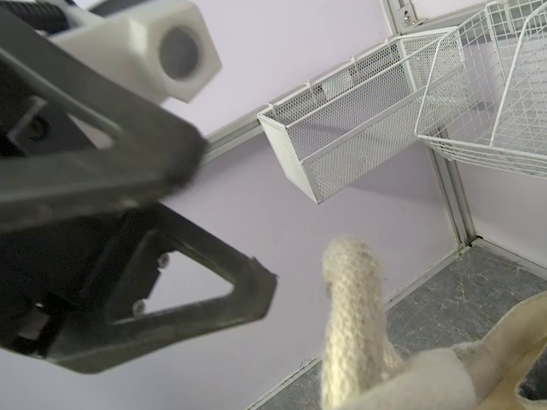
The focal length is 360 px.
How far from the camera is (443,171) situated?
65.6cm

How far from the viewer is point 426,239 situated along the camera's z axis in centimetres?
70.5

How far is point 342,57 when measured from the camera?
58.9cm

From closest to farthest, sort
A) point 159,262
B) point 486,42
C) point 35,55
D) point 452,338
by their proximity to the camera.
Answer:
point 35,55, point 159,262, point 486,42, point 452,338

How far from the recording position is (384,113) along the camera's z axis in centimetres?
44.6

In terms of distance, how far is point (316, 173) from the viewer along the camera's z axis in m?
0.449

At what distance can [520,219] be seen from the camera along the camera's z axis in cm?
54.4

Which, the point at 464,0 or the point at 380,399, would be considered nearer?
the point at 380,399

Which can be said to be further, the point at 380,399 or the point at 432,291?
the point at 432,291

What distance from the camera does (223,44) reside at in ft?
1.818

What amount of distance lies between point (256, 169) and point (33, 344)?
480 millimetres

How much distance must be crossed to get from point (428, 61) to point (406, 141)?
143 millimetres

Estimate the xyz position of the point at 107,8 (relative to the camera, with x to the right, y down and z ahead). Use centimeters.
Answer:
(-6.9, -8.0, 18.1)

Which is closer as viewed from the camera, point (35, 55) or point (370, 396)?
point (370, 396)

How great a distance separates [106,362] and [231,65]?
1.584 feet

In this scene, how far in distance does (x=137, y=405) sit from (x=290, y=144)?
0.491 m

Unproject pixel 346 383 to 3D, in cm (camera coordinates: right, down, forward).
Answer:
(1.5, 3.3, 6.9)

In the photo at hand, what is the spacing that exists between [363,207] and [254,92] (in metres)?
0.269

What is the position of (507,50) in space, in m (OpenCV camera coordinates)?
(0.283, -0.176, 0.399)

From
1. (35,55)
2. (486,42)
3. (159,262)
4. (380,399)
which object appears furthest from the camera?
(486,42)

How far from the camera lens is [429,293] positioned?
24.37 inches

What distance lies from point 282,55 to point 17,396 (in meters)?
0.607

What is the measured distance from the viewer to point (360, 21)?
58.3 centimetres
